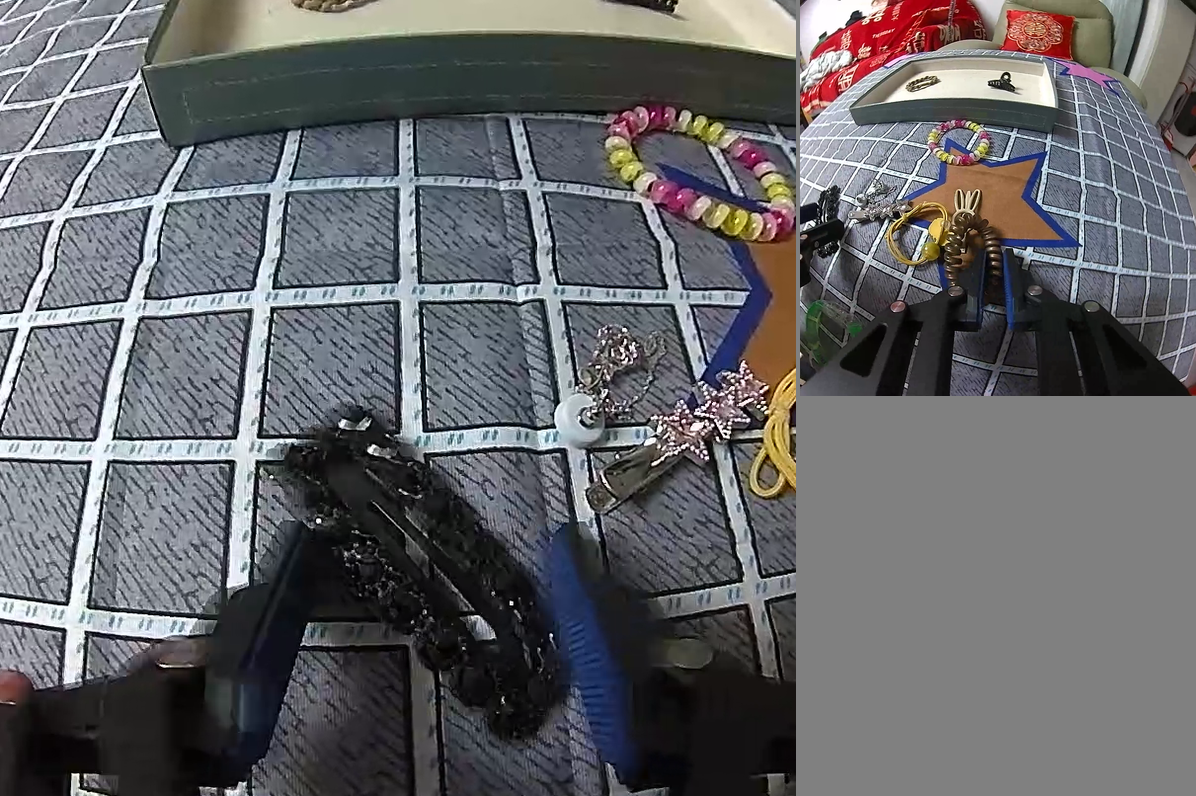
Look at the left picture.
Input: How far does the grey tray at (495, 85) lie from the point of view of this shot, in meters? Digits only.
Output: 0.195
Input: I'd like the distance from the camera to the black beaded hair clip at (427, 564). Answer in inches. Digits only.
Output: 4.8
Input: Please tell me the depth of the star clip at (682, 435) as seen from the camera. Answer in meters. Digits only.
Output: 0.135
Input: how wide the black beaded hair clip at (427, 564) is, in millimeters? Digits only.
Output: 30
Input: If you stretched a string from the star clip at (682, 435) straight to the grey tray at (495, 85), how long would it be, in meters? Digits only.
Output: 0.136
